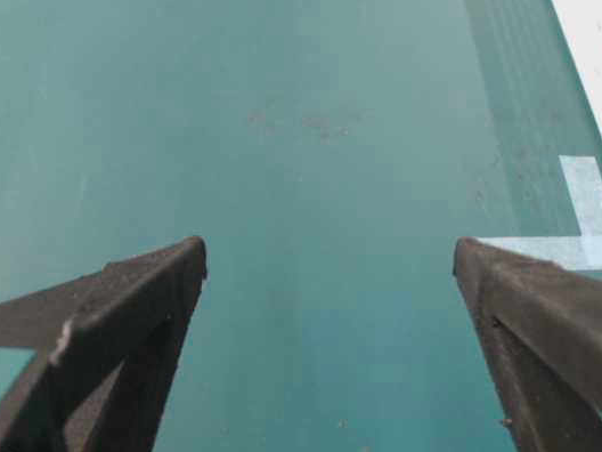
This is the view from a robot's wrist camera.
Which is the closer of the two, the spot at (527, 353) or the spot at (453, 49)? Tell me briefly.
The spot at (527, 353), by the look of it.
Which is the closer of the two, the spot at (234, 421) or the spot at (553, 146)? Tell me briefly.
The spot at (234, 421), by the look of it.
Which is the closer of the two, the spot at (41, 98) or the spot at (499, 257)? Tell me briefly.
The spot at (499, 257), by the look of it.
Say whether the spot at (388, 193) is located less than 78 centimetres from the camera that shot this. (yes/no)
Yes
